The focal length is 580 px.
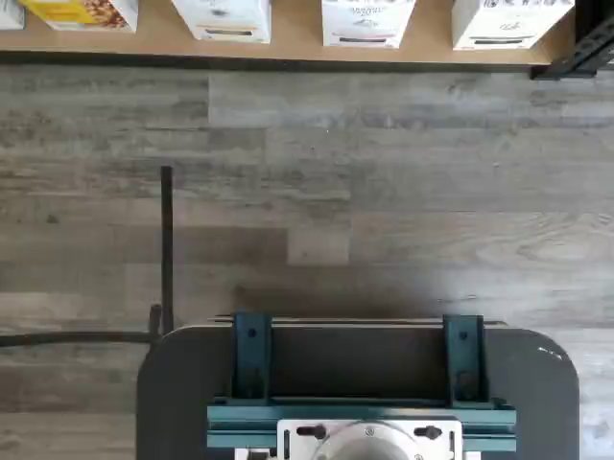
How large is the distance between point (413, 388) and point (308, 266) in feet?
1.231

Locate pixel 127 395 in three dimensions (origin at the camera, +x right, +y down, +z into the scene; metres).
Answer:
(-0.323, 0.266, 1.000)

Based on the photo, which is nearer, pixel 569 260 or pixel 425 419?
pixel 425 419

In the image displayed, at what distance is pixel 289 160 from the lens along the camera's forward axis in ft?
3.262

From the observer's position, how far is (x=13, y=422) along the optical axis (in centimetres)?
100.7

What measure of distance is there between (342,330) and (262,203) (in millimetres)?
390

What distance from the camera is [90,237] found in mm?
1003

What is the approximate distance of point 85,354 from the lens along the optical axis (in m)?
1.004

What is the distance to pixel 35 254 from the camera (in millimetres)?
1007

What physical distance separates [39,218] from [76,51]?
28.9 centimetres

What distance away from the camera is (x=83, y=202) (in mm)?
1004

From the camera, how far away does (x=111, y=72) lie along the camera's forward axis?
100.6 centimetres

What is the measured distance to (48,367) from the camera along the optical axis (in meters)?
1.007

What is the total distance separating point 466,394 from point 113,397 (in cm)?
64.3

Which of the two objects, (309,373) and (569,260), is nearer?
(309,373)

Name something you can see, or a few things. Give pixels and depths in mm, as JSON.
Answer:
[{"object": "bottom shelf", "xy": [288, 46], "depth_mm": 925}, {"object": "white box", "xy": [223, 19], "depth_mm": 834}]

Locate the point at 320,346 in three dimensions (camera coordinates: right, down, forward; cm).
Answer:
(0.7, 12.2, 66.4)

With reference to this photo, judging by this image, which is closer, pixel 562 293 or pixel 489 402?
pixel 489 402
